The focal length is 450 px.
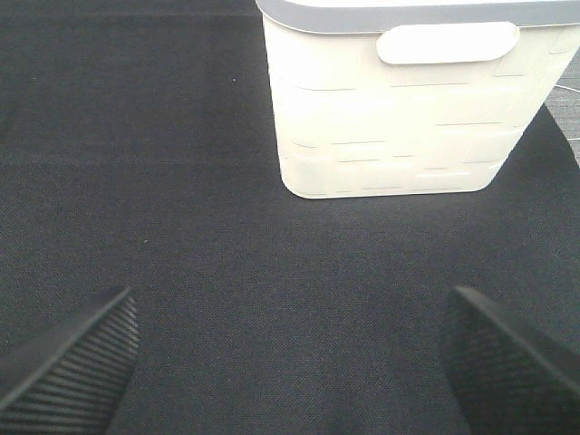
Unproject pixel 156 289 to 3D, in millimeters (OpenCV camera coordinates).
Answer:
(-114, 75, 388)

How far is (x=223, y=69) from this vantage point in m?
0.577

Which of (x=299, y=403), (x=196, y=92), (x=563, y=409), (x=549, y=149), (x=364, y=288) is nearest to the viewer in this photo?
(x=563, y=409)

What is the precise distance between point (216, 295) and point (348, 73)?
20.9cm

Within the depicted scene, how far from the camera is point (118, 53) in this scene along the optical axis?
0.598 metres

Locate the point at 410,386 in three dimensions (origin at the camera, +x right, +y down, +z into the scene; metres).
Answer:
(0.089, 0.137, 0.338)

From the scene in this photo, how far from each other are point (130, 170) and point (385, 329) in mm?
296

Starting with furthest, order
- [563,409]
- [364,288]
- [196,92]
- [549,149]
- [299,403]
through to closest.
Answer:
[196,92] → [549,149] → [364,288] → [299,403] → [563,409]

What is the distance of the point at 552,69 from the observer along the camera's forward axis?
32.6cm

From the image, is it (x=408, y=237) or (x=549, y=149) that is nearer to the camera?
(x=408, y=237)

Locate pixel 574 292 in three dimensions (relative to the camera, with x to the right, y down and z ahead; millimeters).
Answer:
(238, 76, 384)

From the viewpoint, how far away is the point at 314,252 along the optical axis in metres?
0.410

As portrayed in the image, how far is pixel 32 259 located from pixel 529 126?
525 mm

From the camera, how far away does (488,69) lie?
32.3 centimetres

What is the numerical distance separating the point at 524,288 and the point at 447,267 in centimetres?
6.3

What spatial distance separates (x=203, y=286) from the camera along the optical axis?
1.278 ft

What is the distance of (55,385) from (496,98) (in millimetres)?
350

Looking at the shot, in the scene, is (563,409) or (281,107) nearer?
(563,409)

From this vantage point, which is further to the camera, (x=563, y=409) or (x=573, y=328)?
(x=573, y=328)

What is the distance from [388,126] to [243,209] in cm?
16.0

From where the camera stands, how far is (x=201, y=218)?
43.4 centimetres

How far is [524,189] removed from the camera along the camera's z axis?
1.486 feet

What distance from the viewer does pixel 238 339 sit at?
36.1 centimetres
